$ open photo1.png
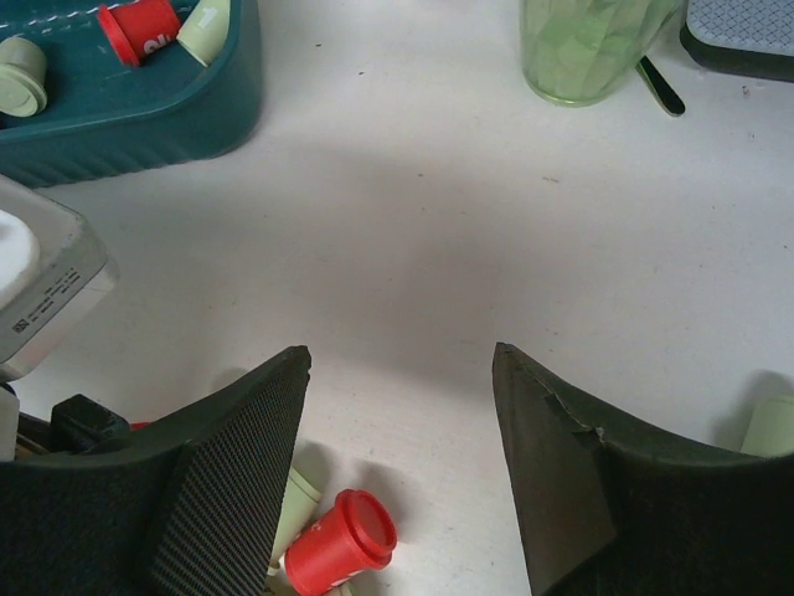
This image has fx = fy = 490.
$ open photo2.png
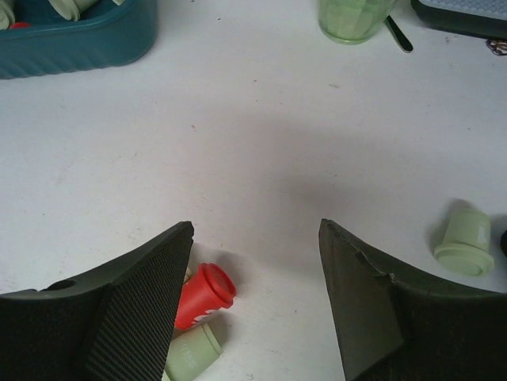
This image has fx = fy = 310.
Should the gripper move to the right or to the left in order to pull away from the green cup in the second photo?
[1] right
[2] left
[2] left

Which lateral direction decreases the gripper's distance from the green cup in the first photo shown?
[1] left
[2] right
[1] left

